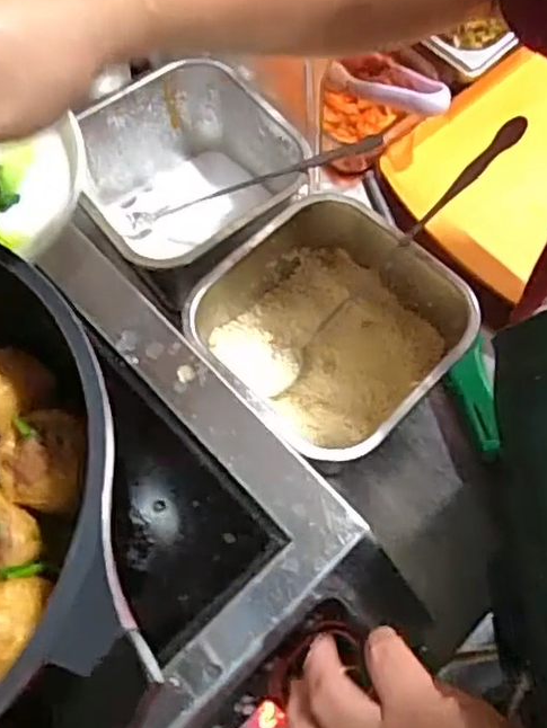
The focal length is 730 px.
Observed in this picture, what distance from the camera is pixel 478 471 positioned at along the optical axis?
51.6cm

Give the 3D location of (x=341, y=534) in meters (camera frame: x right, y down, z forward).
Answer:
(0.037, 0.089, 0.388)

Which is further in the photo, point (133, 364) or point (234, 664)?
point (133, 364)

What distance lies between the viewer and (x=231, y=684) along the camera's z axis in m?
0.368

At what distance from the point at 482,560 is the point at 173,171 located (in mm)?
398

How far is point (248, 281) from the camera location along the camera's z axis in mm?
506

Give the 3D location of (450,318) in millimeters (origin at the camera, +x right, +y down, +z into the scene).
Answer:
(121, -32, 486)

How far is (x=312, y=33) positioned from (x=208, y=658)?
0.988ft

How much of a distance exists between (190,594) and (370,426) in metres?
0.176

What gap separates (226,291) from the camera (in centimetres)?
49.9

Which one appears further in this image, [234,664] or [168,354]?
[168,354]

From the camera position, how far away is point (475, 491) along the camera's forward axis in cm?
51.1

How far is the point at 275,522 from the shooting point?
39.3 centimetres

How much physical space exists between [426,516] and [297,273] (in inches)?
7.80

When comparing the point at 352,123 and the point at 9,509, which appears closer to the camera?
the point at 9,509

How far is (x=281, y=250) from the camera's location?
1.661ft

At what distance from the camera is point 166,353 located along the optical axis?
0.435 metres

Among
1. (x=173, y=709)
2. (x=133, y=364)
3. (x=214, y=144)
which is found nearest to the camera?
(x=173, y=709)

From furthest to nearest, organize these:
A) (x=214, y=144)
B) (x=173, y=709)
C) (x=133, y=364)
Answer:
(x=214, y=144)
(x=133, y=364)
(x=173, y=709)

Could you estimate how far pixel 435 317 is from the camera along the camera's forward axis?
1.639 feet

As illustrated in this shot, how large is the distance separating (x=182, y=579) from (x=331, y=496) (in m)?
0.187

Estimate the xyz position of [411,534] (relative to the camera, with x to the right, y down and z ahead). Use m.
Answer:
(0.097, 0.117, 0.505)

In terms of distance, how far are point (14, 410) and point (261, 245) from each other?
196 mm
